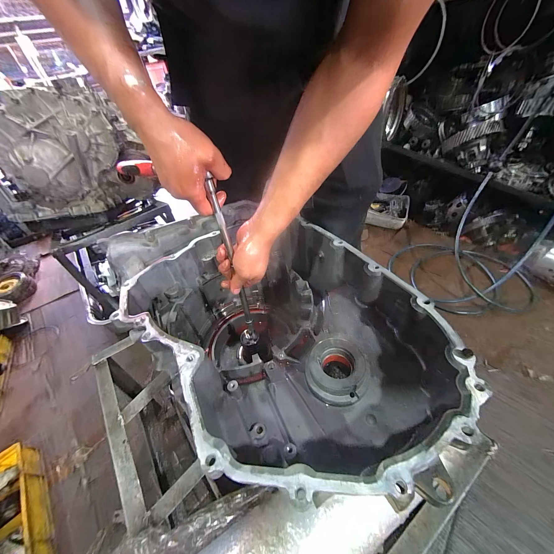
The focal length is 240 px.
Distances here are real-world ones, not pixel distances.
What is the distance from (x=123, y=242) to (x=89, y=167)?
59.9 centimetres

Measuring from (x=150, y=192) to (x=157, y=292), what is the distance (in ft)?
2.603

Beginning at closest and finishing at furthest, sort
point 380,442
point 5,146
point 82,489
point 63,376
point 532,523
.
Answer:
1. point 380,442
2. point 532,523
3. point 82,489
4. point 5,146
5. point 63,376

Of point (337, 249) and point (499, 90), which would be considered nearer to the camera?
point (337, 249)

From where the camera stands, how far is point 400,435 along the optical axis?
0.261 metres

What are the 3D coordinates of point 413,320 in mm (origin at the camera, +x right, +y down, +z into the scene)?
(175, 56, 307)

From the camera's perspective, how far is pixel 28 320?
1083 mm

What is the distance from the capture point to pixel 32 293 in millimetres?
1186

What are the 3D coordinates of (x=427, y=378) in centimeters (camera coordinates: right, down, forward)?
(18.6, 12.5, 29.4)

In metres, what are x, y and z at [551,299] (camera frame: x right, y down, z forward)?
(1.119, 0.092, 0.973)

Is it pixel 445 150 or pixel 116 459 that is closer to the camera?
pixel 116 459

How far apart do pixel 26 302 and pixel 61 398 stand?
1.988 ft

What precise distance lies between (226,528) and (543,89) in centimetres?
160.1

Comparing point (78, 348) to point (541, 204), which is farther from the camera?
point (541, 204)

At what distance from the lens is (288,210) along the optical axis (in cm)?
33.6

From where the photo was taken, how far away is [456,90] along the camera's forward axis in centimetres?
105.1

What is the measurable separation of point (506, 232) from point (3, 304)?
95.82 inches

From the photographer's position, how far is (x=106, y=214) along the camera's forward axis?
2.967 ft

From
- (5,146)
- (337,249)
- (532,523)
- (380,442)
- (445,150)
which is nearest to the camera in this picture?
(380,442)

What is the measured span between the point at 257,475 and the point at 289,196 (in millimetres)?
305

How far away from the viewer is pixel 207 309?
1.830 feet

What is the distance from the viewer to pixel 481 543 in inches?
21.15

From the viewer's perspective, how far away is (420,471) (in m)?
0.187
